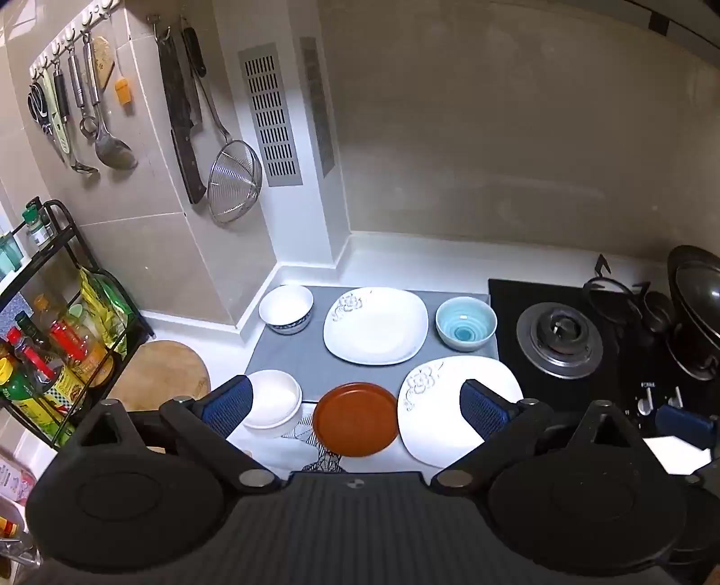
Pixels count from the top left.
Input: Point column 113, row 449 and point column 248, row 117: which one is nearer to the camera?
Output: point column 113, row 449
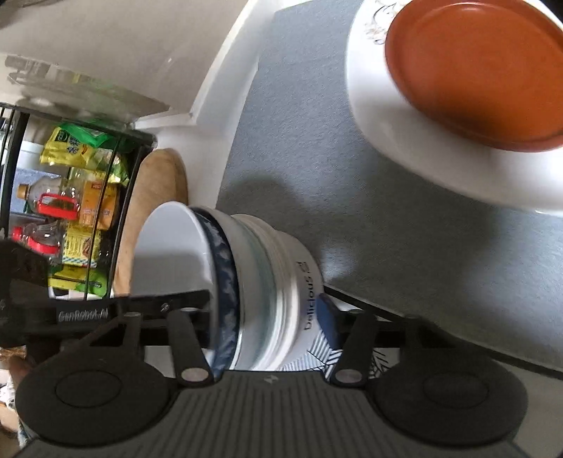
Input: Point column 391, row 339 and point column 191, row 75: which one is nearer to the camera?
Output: point column 391, row 339
